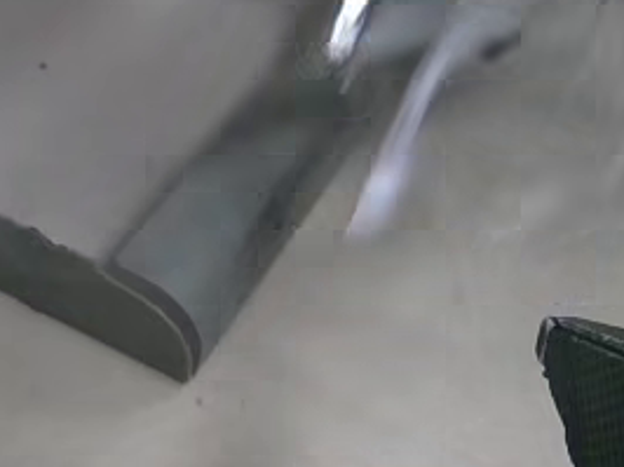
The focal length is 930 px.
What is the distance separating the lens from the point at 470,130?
0.242m

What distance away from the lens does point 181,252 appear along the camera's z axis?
188 mm

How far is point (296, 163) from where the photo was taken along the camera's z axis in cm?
22.2

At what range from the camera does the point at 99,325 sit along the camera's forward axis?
186 millimetres

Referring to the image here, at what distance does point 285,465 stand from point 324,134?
0.091 metres

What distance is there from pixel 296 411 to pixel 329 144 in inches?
3.00

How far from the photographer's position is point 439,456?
0.179m

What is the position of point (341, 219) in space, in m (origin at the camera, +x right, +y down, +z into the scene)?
(0.006, -0.003, 0.217)

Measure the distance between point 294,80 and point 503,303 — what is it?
84 millimetres

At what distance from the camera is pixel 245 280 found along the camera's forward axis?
19.3cm

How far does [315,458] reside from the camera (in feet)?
0.577

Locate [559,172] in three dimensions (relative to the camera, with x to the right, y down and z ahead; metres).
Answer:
(0.058, -0.014, 0.234)

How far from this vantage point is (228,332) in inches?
7.55

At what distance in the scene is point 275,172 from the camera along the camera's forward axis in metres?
0.217

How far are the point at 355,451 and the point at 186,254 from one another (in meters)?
0.051

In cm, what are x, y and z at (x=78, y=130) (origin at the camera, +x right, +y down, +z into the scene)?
(-6.0, -2.7, 23.2)
